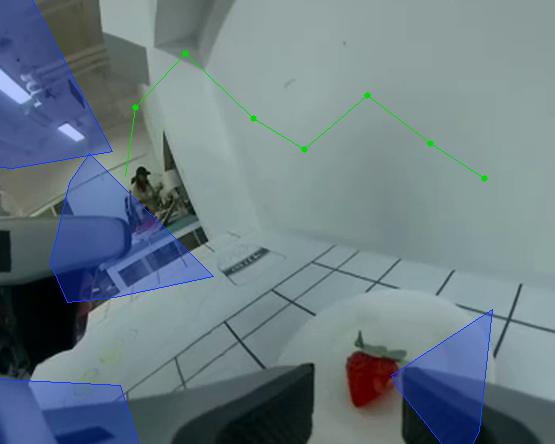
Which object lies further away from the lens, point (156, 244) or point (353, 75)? point (156, 244)
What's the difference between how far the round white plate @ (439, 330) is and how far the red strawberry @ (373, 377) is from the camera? approximately 2.2 centimetres
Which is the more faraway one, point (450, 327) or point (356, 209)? point (356, 209)
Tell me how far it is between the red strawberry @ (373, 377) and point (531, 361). approximately 10.9 centimetres
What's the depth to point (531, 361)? approximately 8.2 centimetres
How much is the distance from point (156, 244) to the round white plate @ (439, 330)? approximately 147.6 centimetres
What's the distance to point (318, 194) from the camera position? approximately 53.0 centimetres
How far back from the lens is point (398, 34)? approximately 22.8 centimetres
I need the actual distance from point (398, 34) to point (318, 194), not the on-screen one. approximately 34.8 centimetres
